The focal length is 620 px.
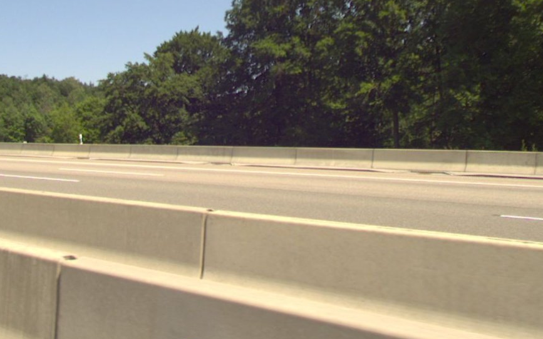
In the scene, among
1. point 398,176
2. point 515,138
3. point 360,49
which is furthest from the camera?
point 360,49

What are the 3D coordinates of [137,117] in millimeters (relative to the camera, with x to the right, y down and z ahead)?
(-14255, -5336, 65116)

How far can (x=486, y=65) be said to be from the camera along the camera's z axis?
46.3 meters

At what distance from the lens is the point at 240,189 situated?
50.7ft

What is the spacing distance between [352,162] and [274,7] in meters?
37.2

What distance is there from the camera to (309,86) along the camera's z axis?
199ft

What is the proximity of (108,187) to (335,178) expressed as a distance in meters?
7.33

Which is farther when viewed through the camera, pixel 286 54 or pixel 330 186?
pixel 286 54

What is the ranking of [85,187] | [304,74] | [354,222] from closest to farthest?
1. [354,222]
2. [85,187]
3. [304,74]

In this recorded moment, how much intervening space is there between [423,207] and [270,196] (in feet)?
10.7

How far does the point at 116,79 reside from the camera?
69.2 meters

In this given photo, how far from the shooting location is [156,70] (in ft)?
221

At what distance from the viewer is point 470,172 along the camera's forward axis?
2259 centimetres

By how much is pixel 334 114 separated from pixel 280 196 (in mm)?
60544

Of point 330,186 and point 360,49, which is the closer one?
point 330,186

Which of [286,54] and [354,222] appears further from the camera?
[286,54]

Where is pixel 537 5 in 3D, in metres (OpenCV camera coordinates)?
(17.17, -10.49, 42.78)

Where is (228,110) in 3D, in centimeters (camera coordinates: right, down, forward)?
(-487, -652, 7029)

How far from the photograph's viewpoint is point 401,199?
13.9 metres

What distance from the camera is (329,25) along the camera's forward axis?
6243 centimetres

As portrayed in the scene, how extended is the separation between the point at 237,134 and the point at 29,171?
146 ft

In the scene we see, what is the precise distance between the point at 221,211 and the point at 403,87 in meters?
46.4

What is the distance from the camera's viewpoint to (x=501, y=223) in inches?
405
